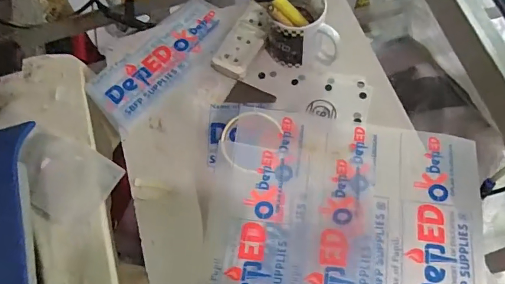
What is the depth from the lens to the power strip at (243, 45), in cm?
64.8
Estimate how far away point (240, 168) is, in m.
0.58
